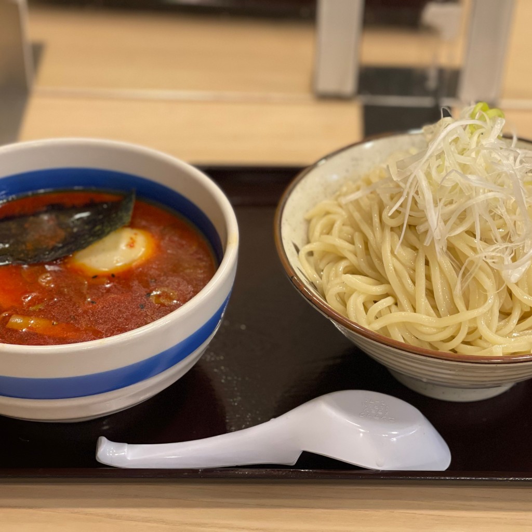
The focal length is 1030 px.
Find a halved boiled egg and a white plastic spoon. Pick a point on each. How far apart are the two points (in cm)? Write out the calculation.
Halved boiled egg: pixel (114, 251), depth ≈ 56.6 cm
White plastic spoon: pixel (311, 433), depth ≈ 51.2 cm
Gap in the image plane ≈ 13.9 cm
Depth gap = 56.6 - 51.2 = 5.4 cm
Distance = √(gap in the image plane² + depth gap²) = √(13.9² + 5.4²) = 14.9 cm
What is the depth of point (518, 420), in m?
0.545
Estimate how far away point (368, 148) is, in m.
0.646
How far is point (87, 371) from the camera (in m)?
0.486
